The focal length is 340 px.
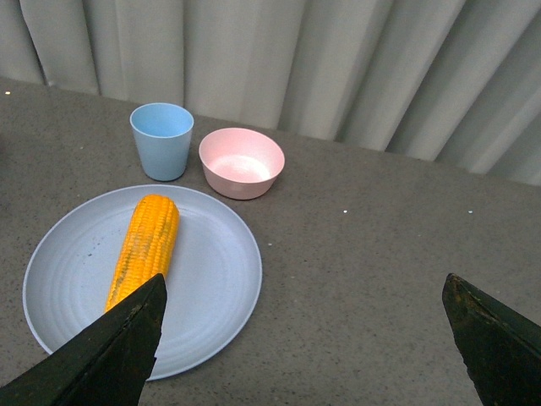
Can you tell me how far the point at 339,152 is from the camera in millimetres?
608

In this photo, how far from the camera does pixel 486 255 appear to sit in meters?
0.50

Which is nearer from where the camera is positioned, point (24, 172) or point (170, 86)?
point (24, 172)

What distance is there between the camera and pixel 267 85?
557 millimetres

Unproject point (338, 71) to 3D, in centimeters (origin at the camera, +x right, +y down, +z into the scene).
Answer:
(11.0, -22.0, 54.4)

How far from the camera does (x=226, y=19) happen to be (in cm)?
48.6

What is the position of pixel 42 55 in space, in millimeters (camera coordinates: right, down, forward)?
(-360, -240, 526)

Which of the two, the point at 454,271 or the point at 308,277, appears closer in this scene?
the point at 308,277

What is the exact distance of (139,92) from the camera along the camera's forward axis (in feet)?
1.87

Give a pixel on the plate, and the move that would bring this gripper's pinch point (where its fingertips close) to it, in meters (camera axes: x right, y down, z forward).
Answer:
(212, 279), offset (-0.072, 0.057, 0.268)

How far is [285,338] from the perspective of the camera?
34.6cm

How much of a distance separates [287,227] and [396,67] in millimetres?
330

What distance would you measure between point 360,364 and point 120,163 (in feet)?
1.31

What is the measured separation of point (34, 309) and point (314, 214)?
1.114 ft

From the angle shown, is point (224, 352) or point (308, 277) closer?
point (224, 352)

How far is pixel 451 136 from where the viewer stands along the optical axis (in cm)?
65.0

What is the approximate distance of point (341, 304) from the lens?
1.272ft

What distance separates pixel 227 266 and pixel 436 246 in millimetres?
309
